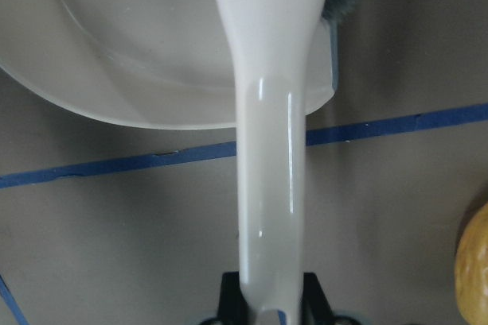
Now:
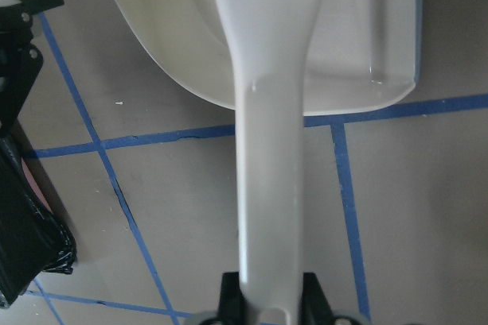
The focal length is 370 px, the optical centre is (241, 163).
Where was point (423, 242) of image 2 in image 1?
[354, 284]
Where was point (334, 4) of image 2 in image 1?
hidden
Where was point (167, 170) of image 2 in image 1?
[44, 218]
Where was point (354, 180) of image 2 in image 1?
hidden
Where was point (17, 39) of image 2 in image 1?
moved
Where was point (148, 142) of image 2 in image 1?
[15, 184]
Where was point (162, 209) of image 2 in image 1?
[42, 267]
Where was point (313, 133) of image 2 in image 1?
[224, 165]
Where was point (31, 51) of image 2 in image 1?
moved
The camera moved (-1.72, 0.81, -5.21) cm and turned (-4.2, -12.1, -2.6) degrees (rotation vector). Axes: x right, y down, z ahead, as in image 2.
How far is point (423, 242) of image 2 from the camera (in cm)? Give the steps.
Same point in image 1: (354, 284)
Lens distortion: small
Corrected for the turn = (354, 284) rotated by (4.2, 12.1, 2.6) degrees = (437, 271)
Disparity in y = 271 − 242 = 29 px
Pixels from centre = 271 − 163 = 108 px
Depth = (focal length × move down − pixels from centre × move ahead) ÷ disparity = (370 × 0.81 − 108 × (-5.21)) ÷ 29 = (299.7 − (-562.68)) ÷ 29 = 862.38 ÷ 29 = 29.7 cm
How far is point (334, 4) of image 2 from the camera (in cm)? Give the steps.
Same point in image 1: hidden, so can't triangulate
Estimated depth ≈ 23.7 cm
